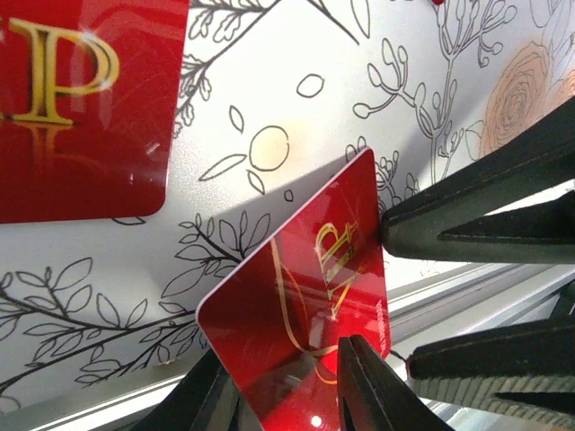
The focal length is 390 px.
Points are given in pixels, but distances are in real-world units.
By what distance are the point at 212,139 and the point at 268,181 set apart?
0.049 feet

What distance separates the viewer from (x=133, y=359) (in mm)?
73

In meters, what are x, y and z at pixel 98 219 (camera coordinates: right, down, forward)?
(-0.028, 0.001, 0.058)

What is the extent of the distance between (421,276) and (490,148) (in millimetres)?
49

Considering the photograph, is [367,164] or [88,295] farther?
[367,164]

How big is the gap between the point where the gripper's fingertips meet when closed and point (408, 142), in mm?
60

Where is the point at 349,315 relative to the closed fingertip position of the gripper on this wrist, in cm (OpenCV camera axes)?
(1.4, -0.8, 0.6)

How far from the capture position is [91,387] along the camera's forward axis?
75 mm

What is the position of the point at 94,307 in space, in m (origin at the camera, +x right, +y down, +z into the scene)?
(-0.032, 0.015, 0.063)

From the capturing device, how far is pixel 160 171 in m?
0.060

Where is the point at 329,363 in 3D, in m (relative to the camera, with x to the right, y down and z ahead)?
(0.011, 0.038, 0.099)

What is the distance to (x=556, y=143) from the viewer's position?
0.082m

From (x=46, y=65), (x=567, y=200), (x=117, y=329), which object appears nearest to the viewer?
(x=46, y=65)

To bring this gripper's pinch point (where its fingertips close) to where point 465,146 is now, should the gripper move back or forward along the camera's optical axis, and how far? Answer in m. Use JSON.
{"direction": "forward", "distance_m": 0.020}

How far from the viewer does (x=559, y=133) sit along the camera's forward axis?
0.271 ft

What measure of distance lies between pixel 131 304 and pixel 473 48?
0.099 m

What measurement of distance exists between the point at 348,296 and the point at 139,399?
5.3 centimetres

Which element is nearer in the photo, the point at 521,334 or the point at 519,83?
the point at 521,334

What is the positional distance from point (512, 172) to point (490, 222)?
2.7 centimetres

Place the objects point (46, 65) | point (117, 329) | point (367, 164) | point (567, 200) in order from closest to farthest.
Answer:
1. point (46, 65)
2. point (117, 329)
3. point (367, 164)
4. point (567, 200)

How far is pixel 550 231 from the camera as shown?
0.359 feet

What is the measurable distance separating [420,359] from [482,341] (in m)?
0.012

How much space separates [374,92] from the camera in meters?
0.082

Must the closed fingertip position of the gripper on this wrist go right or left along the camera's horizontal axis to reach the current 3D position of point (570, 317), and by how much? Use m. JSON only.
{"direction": "right", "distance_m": 0.047}

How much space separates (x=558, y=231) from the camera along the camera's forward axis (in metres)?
0.110

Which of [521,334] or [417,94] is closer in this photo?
[521,334]

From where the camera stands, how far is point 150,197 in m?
0.061
